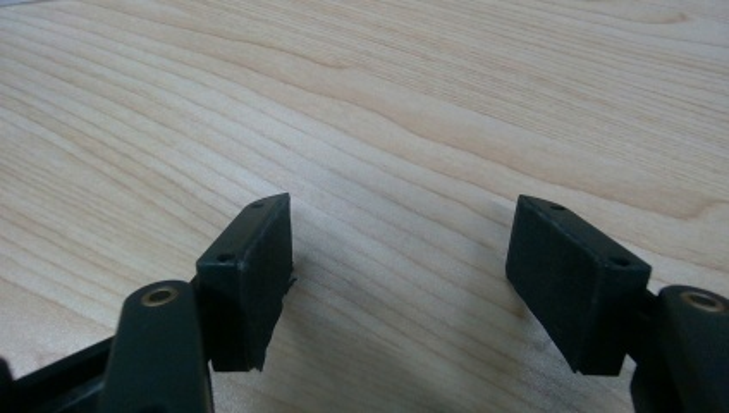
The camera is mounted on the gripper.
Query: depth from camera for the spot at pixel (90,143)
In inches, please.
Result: 5.1 inches.
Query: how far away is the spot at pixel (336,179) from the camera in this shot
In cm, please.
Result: 12.2 centimeters.
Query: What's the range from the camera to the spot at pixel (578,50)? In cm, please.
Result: 15.3 centimeters.
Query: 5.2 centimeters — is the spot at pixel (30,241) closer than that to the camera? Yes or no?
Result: No.
